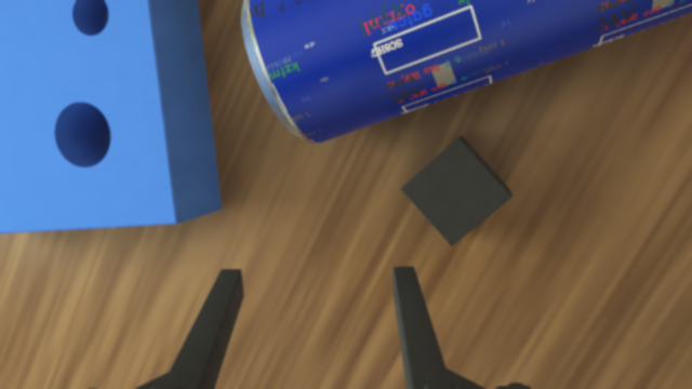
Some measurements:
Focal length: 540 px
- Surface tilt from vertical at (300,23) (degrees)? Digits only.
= 84
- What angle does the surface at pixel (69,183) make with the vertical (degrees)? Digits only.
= 90
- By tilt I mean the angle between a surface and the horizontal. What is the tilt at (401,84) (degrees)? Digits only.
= 49
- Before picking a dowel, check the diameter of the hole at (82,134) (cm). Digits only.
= 2.2
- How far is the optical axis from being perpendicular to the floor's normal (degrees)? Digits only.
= 75
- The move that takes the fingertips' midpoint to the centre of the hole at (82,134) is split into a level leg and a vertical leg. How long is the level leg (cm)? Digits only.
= 9.7
